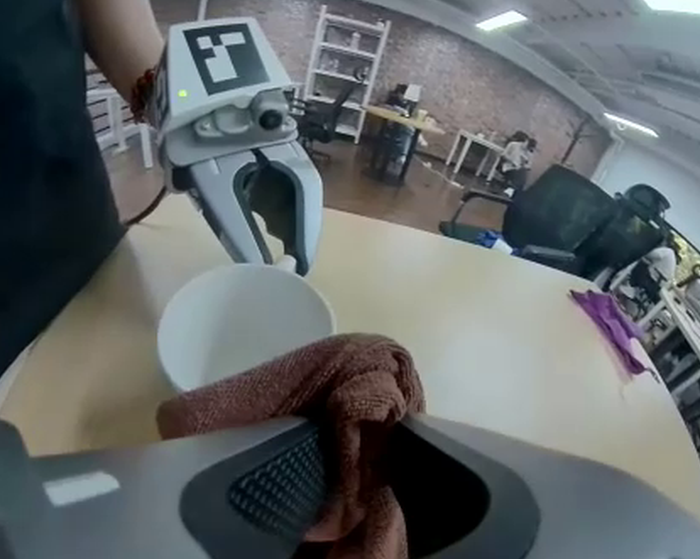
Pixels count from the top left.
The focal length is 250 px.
When the surface at (420, 293) and the bunched rust-brown cloth at (325, 385) are compared by distance to the camera, the closer is the bunched rust-brown cloth at (325, 385).
The surface at (530, 265) sits 18.5 inches from the camera.
The depth of the surface at (188, 164) is 5.9 inches.
